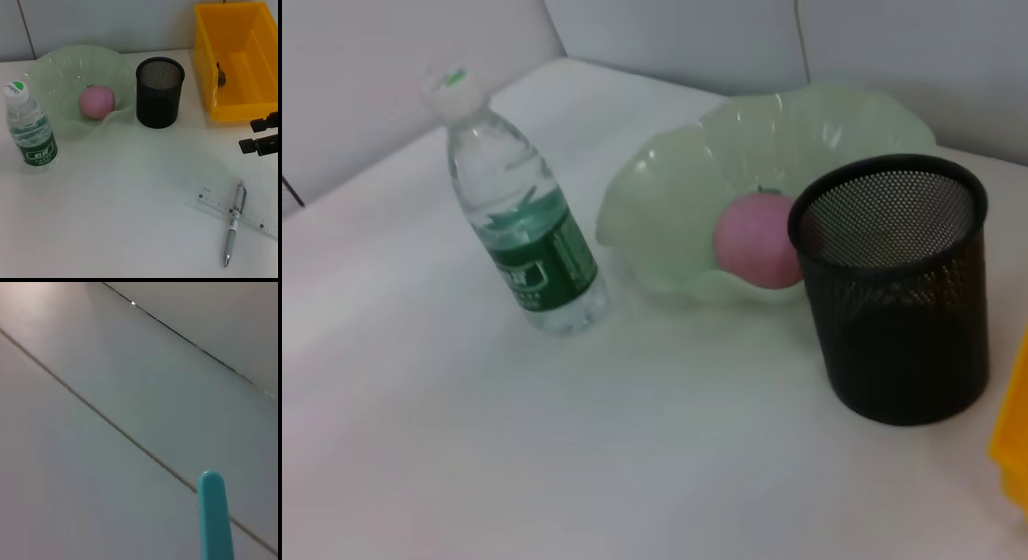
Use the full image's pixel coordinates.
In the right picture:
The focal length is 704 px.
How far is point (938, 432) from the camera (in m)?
0.339
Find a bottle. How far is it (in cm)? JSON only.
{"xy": [521, 223], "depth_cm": 41.8}
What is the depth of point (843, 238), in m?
0.361
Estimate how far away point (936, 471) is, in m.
0.324
